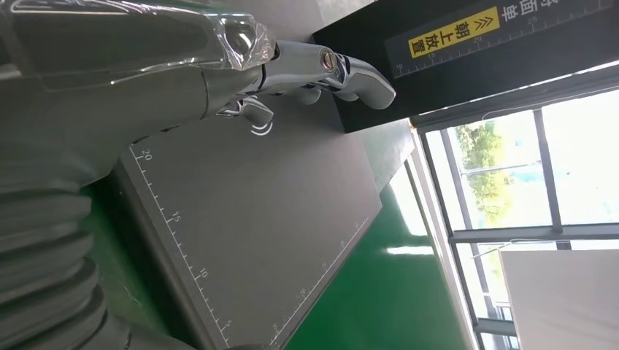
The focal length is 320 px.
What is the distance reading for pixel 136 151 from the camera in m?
0.21
